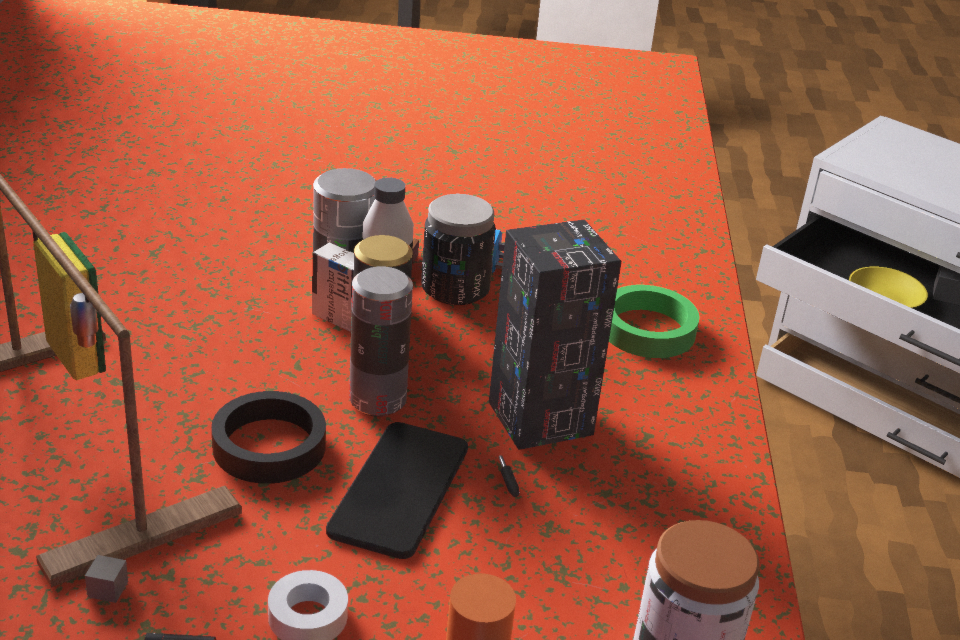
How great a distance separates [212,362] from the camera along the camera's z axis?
1241 mm

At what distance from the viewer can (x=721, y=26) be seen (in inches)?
182.87

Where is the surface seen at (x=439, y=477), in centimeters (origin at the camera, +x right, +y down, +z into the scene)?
(-3.5, 13.5, 111.6)

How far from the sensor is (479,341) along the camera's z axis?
1.30 meters

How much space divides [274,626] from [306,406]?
245mm

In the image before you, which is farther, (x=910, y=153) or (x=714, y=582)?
(x=910, y=153)

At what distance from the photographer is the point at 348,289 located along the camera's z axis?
1.27 m

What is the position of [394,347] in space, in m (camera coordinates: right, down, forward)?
(-0.076, 0.024, 1.149)

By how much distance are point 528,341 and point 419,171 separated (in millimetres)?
543

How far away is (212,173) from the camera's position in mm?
1553

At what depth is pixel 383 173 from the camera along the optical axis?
1586mm

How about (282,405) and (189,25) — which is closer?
(282,405)

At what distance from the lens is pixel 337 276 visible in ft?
4.18

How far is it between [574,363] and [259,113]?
0.74 metres

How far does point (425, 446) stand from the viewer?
3.770 feet

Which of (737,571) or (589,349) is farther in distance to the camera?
(589,349)

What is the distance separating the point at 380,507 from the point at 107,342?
35.4 cm
